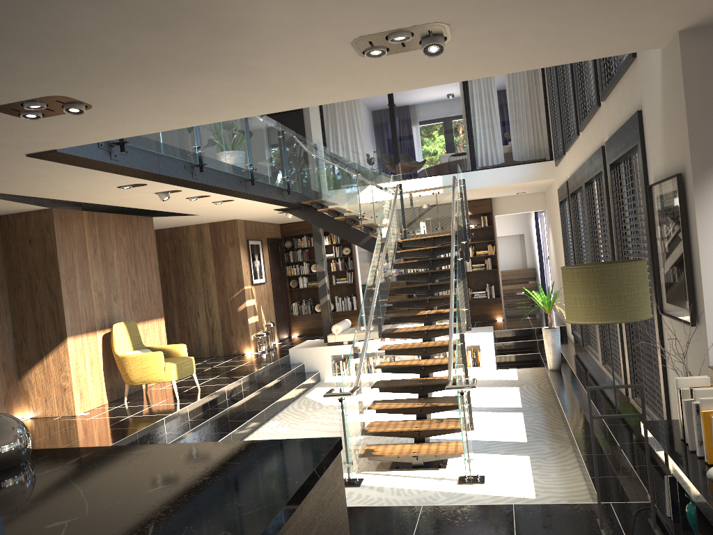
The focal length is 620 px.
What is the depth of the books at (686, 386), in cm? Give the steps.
Opposite edges: (678, 376), (684, 439)
Actual span ~ 32.7 cm
Apparent span = sqrt((684 - 678)**2 + (439 - 376)**2) = 63 px
Distance from the camera = focal length * actual span / apparent span = 620 * 32.7 / 63 = 321.8 cm
